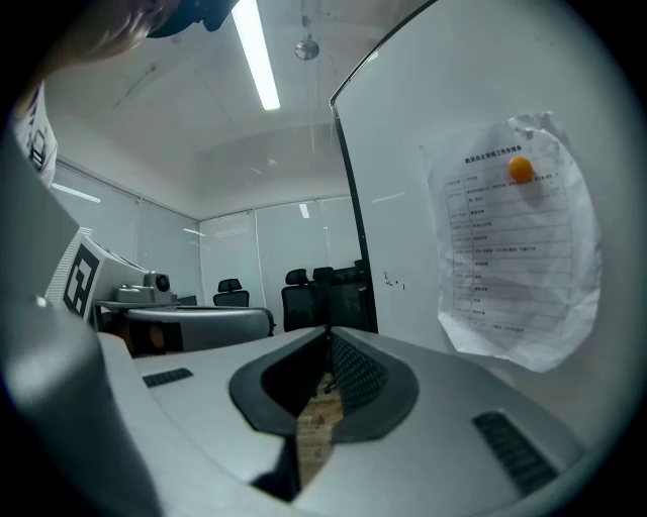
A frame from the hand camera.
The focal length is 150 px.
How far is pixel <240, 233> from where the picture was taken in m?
2.33
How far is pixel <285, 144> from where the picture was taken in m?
2.37
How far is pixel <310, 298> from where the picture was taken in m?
1.68
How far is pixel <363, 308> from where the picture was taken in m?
0.33
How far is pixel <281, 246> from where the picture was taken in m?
2.35
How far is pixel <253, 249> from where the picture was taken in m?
2.32
